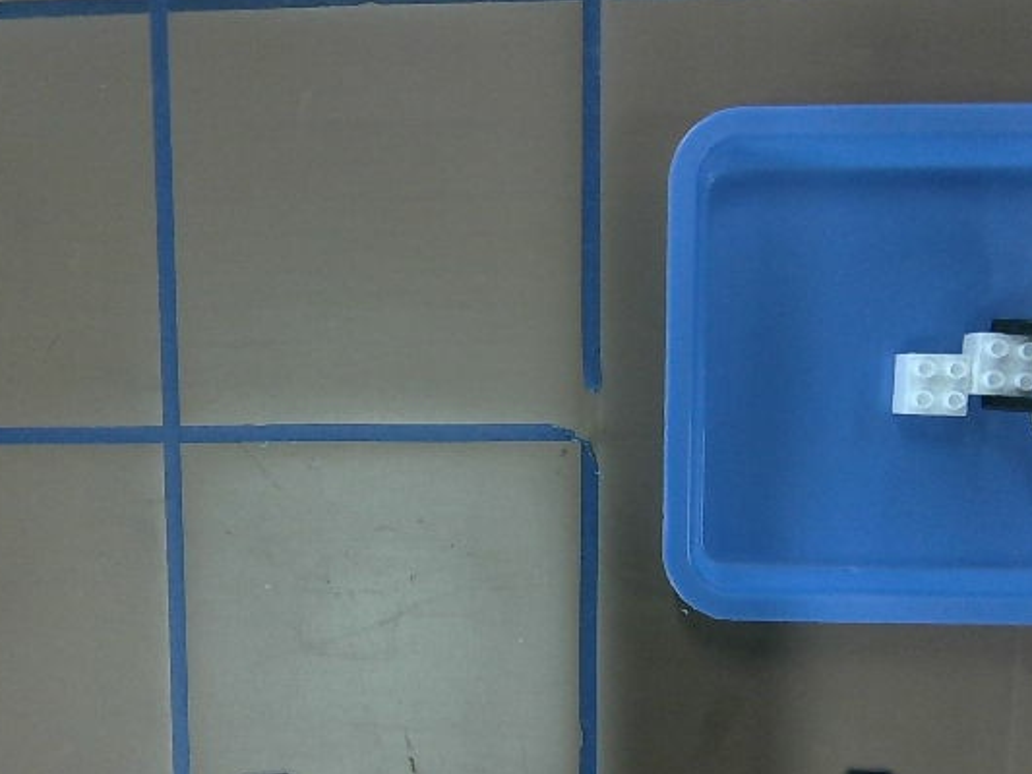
Q1. Does the white block @ (930, 380) come before or after the image centre in a left-to-right scan?
a. before b. after
A1. b

Q2. If a hand at the photo's centre retreats from the blue tray @ (852, 235), does it go left or right?
a. right b. left
A2. b

